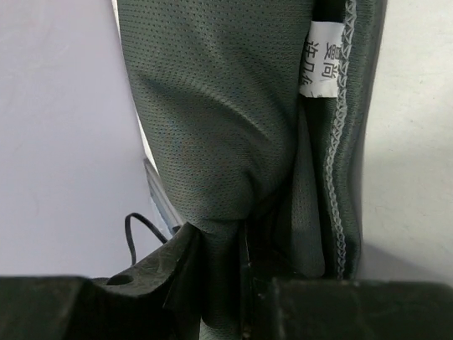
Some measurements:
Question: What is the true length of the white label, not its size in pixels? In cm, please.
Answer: 2.0

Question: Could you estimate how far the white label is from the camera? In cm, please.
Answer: 9.0

